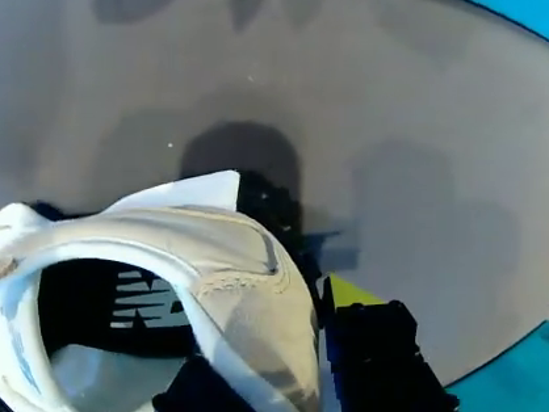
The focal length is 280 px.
Prompt: Is it the case that the spot at pixel (x=462, y=37) is closer to the camera than the spot at pixel (x=109, y=24)?
(a) Yes
(b) No
Response: (b) No

Prompt: How far away from the viewer does the spot at pixel (x=116, y=68) sit?
(a) 30 millimeters
(b) 64 millimeters
(c) 297 millimeters
(d) 138 millimeters
Response: (d) 138 millimeters

Prompt: From this vantage point, how far off is the spot at pixel (x=374, y=49)?
(a) 46 millimeters
(b) 151 millimeters
(c) 83 millimeters
(d) 25 millimeters
Response: (b) 151 millimeters

Prompt: Give me the range from the camera to the spot at pixel (x=444, y=91).
(a) 89 millimeters
(b) 292 millimeters
(c) 161 millimeters
Response: (c) 161 millimeters

